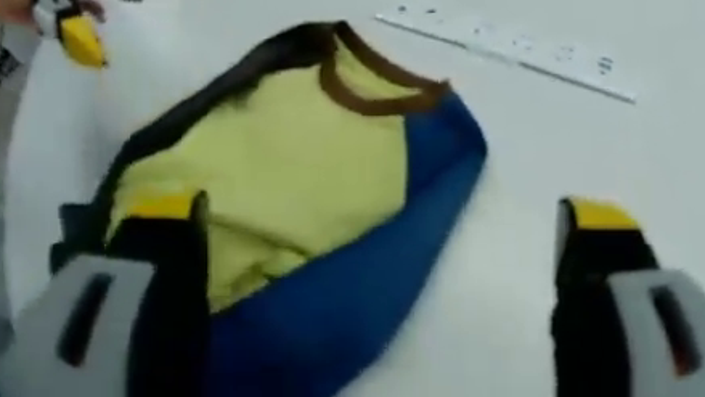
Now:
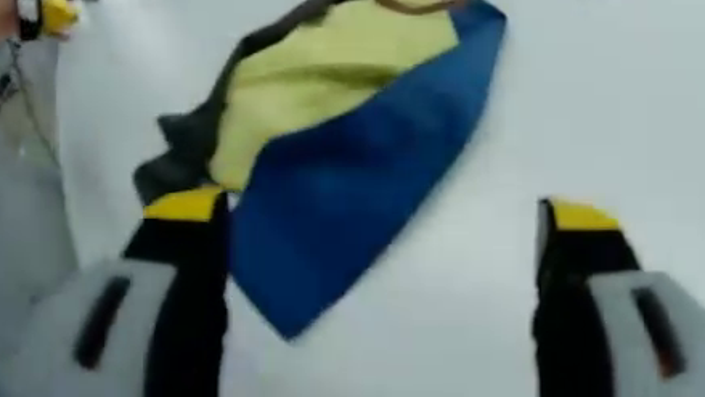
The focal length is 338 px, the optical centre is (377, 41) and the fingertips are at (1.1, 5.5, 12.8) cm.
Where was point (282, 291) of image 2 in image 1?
out of view
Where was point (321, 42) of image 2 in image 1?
[235, 146]
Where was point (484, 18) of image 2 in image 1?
[453, 151]
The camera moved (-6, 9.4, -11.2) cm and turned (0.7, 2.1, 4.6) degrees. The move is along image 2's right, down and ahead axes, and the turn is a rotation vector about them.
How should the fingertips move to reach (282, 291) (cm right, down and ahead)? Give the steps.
In image 1: out of view, so can't triangulate
Estimated depth ≈ 15.7 cm
Right of the camera ≈ -5.7 cm
Down from the camera ≈ 15.1 cm
From the fingertips = (right, down, depth) - fingertips = (-5.7, 15.1, 15.7) - (1.1, 5.5, 12.8) = (-6.8, 9.6, 2.9) cm
Would closing now pinch that exact spot? no
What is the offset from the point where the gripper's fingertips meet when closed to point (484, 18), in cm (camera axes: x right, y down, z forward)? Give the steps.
In image 1: (453, 151)
Lens distortion: small
Without the rotation = (453, 151) rotated by (-0.7, -2.1, -4.6) degrees = (449, 149)
Shift in y = 149 - 18 = 131 px
Pixels from centre = 149 - 41 = 108 px
Depth = (focal length · move down - pixels from centre · move ahead) / shift = (338 · 9.4 - 108 · (-11.2)) / 131 = (3177.2 - (-1209.6)) / 131 = 4386.8 / 131 = 33.5 cm
Right of the camera ≈ 10.9 cm
Down from the camera ≈ -2.4 cm
From the fingertips = (right, down, depth) - fingertips = (10.9, -2.4, 33.5) - (1.1, 5.5, 12.8) = (9.8, -7.9, 20.7) cm
Would closing now pinch that exact spot? no
